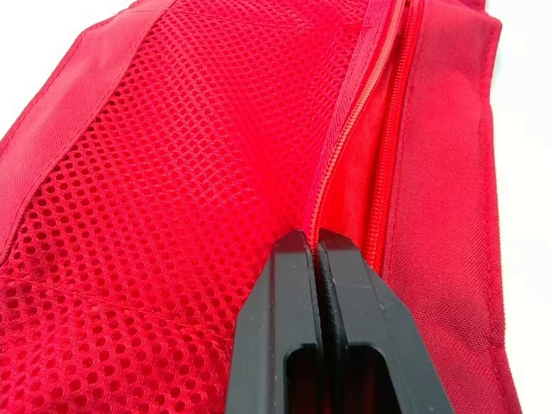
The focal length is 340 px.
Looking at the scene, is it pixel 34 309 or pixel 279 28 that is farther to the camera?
pixel 279 28

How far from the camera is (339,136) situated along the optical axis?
11.0 cm

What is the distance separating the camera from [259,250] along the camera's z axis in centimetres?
10.1

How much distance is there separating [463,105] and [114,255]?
133 millimetres

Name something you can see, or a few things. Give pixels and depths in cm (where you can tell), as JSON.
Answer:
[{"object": "mesh panel", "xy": [173, 155]}, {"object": "zipper", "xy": [344, 138], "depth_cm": 10.7}]

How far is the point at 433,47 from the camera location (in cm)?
13.4

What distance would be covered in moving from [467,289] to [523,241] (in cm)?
2.7

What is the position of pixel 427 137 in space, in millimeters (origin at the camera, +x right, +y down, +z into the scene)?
(53, -24, 119)

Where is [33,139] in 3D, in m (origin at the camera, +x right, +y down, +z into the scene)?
(-0.092, -0.025, 0.126)

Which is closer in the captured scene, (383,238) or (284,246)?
(284,246)

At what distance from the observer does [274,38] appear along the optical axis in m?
0.146

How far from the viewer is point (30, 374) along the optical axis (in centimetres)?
8.2

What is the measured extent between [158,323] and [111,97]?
0.091 metres

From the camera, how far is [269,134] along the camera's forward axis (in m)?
0.122

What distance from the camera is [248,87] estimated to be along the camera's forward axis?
13.3 cm

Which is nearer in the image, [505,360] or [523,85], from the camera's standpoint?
[505,360]

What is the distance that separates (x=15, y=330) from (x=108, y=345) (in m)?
0.028

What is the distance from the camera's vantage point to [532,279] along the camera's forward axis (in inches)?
3.75
